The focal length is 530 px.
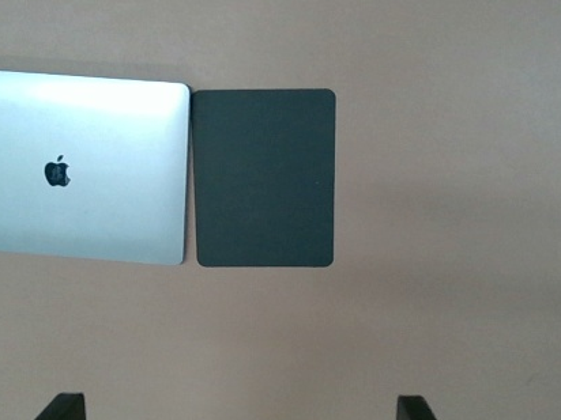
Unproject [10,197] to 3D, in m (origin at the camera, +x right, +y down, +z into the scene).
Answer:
(-0.320, -0.014, 0.619)

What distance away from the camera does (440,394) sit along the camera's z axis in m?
0.666

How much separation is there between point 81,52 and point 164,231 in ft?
0.735

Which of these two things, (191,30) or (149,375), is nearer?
(191,30)

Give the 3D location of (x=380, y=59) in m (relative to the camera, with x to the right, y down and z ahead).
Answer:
(0.112, -0.169, 0.595)

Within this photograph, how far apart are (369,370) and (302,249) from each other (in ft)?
0.589

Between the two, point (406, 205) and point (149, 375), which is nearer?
point (406, 205)

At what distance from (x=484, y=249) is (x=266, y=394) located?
32.5 centimetres

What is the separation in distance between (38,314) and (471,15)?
24.51 inches

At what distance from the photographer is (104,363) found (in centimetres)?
66.2

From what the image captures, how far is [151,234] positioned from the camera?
2.046 feet

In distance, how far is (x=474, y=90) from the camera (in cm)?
60.0

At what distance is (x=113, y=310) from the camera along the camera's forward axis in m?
0.649

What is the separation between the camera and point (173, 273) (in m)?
0.640

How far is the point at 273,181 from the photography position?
2.030 feet

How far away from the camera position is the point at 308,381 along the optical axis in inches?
26.16

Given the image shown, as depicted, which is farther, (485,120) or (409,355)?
(409,355)

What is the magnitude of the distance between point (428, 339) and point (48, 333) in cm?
47.7

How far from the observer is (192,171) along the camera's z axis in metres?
0.618

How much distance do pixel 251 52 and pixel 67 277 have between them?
0.350 m

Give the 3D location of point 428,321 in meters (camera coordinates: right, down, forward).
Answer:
(0.182, 0.138, 0.649)
